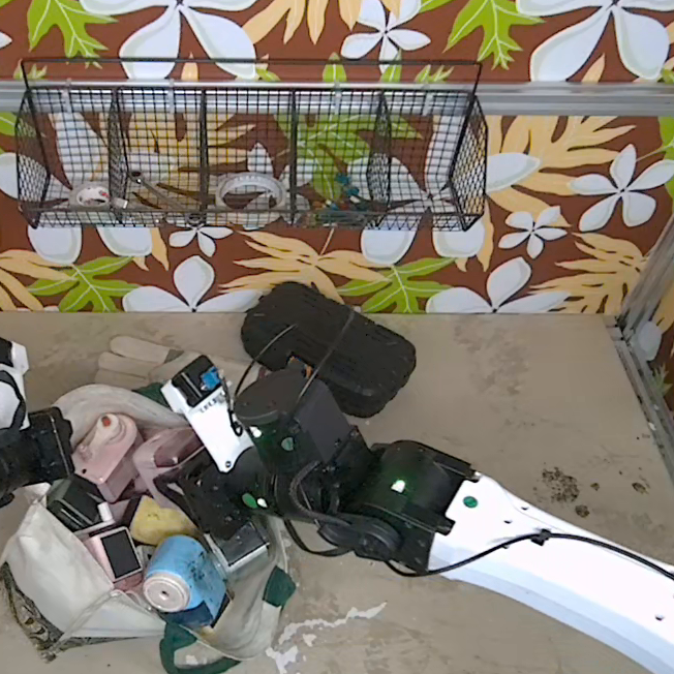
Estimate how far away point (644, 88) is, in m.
0.967
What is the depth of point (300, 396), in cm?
53.3
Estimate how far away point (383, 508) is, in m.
0.515
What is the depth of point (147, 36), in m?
0.913
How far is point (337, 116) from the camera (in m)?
0.959
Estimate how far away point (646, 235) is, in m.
1.146
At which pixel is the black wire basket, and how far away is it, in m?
(118, 142), 0.985 m
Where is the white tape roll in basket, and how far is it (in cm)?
(268, 188), 99.6 cm
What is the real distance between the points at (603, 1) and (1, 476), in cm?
85.2
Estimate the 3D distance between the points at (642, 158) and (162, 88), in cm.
66.3
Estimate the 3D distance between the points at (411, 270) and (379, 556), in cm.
76.4
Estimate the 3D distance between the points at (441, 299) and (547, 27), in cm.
44.4
